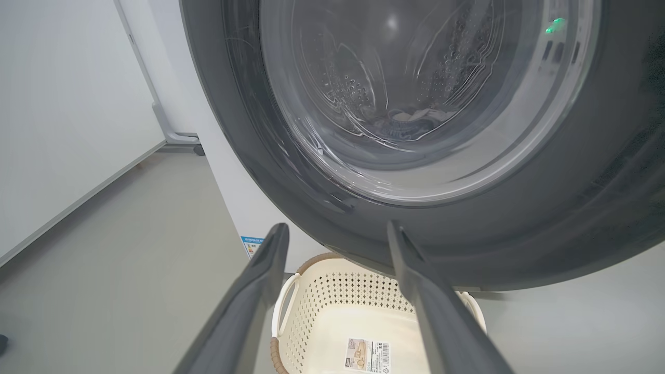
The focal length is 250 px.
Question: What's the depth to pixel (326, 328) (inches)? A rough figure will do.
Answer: 20 inches.

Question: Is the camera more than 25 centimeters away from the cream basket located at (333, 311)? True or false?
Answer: True.

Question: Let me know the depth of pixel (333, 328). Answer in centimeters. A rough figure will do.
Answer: 50 centimeters.

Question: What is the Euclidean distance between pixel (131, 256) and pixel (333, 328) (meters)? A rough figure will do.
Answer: 0.57 meters.

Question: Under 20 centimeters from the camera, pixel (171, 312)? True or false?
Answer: False.

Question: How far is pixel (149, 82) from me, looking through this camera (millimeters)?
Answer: 998 millimeters.

